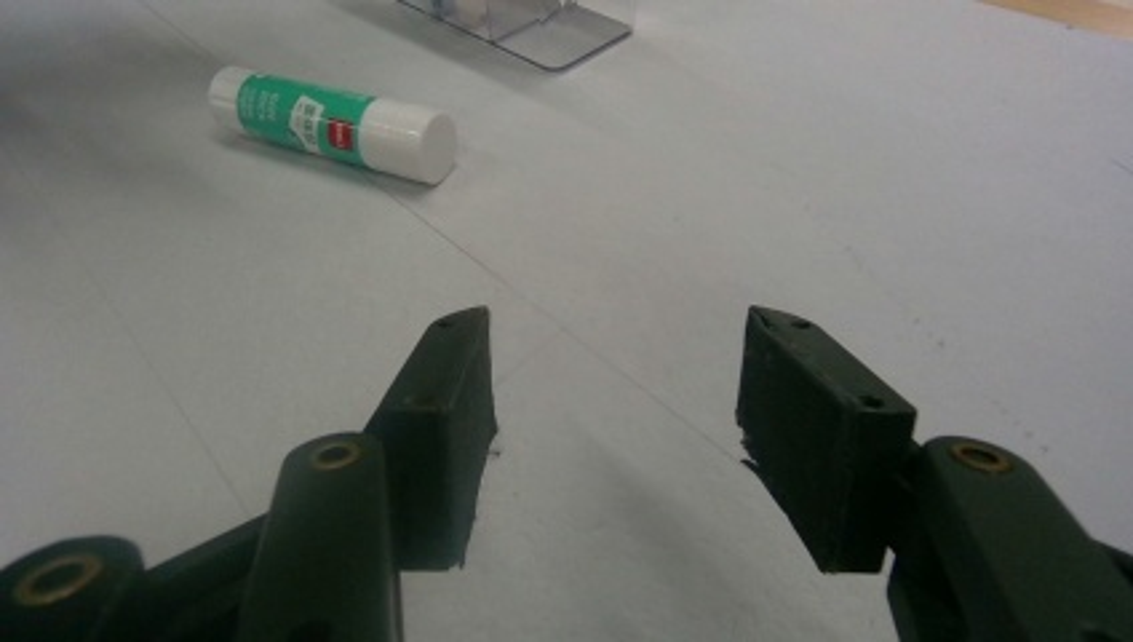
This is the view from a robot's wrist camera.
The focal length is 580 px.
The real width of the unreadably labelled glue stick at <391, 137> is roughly 2.3 cm.
